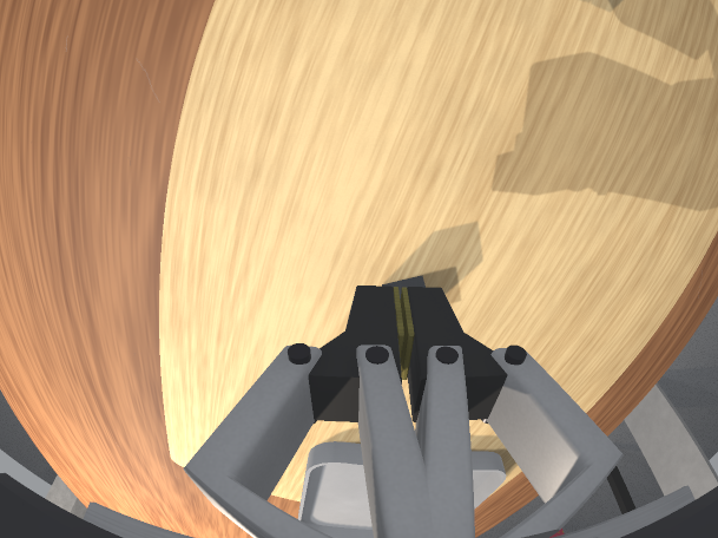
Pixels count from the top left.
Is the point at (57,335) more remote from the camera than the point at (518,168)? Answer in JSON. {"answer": true}
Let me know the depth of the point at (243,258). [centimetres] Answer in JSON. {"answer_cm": 17.3}
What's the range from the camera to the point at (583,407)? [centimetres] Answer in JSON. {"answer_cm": 23.1}
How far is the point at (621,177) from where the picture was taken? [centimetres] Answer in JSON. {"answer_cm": 14.3}
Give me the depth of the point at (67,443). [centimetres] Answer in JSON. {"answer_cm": 31.6}
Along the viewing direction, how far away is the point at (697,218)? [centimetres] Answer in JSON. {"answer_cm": 14.9}
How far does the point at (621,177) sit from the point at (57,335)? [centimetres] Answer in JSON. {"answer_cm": 42.4}
